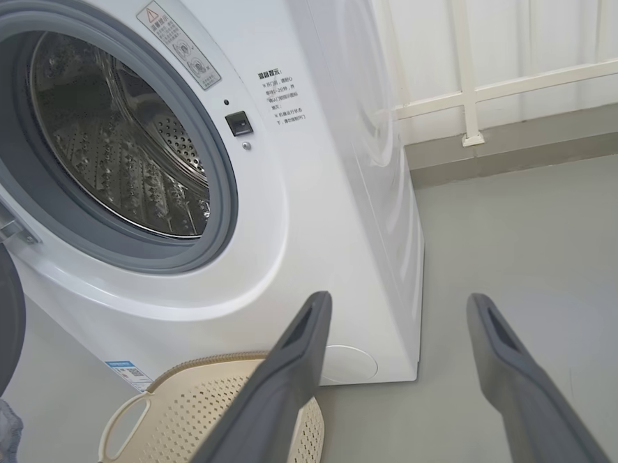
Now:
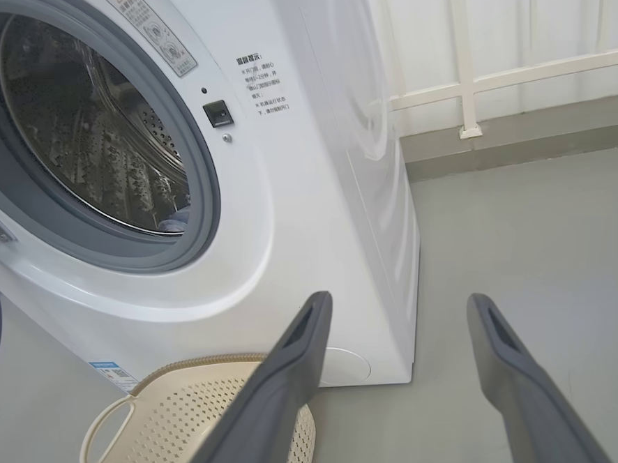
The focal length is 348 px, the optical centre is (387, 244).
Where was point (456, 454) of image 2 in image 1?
[461, 449]
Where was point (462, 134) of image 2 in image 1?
[464, 141]
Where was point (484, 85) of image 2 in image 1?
[486, 94]
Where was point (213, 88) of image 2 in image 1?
[235, 100]
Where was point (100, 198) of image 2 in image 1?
[119, 204]
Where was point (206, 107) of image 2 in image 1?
[228, 117]
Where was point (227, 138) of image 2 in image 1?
[247, 146]
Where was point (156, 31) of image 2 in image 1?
[184, 48]
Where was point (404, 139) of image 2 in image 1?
[409, 147]
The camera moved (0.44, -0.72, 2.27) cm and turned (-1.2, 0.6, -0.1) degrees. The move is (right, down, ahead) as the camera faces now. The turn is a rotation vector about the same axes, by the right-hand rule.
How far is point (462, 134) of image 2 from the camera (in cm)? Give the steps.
Same point in image 1: (464, 141)
Lens distortion: small
With the camera's turn undone = (464, 141) rotated by (1.2, -0.6, 0.1) degrees = (461, 133)
Shift in x = 461 - 462 = -1 px, too small to triangulate
Depth by eye ≈ 109.7 cm
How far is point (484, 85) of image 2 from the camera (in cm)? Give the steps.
Same point in image 1: (486, 94)
Lens distortion: small
With the camera's turn undone = (486, 94) rotated by (1.2, -0.6, 0.1) degrees = (483, 86)
Shift in x = 483 - 484 = -1 px, too small to triangulate
Depth by eye ≈ 101.7 cm
